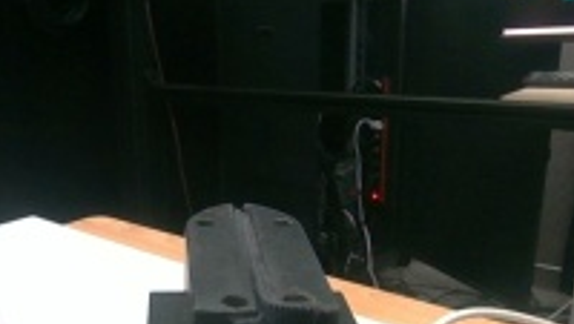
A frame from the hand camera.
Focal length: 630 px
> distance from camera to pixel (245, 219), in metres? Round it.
0.12 metres.
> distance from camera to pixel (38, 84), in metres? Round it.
1.13 metres.
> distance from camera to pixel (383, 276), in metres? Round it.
2.37 metres.
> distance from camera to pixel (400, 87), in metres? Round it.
2.38 metres.
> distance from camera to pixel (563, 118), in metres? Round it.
1.14 metres.
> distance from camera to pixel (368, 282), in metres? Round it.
2.25 metres.
